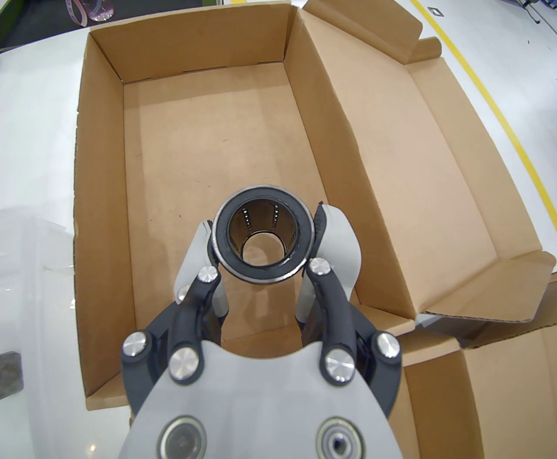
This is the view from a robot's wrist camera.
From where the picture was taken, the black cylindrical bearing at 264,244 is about 20 cm away.
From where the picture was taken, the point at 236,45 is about 23 cm away.
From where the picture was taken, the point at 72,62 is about 25 cm away.
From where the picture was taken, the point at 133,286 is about 19 cm away.
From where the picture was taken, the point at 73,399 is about 16 cm away.
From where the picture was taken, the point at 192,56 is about 23 cm away.
